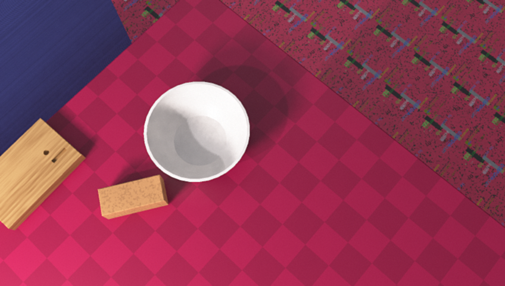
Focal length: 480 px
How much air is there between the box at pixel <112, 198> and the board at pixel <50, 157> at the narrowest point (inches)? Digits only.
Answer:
1.9
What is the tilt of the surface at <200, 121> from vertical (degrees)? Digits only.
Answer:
87
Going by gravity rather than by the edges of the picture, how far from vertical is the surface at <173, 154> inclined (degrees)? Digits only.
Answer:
53
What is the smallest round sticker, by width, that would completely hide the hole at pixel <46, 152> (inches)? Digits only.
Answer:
0.3
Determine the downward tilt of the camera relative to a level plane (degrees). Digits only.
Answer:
73
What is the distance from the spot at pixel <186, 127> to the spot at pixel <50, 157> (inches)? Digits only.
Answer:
6.4
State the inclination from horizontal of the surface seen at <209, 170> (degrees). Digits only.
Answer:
48
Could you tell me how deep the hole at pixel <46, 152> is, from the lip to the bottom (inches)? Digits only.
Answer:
0.2
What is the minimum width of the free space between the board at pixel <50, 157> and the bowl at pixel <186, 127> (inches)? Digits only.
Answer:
3.3
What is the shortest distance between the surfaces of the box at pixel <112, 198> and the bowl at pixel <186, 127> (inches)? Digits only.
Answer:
0.4
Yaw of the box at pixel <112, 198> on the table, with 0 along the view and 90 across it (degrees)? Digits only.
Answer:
76
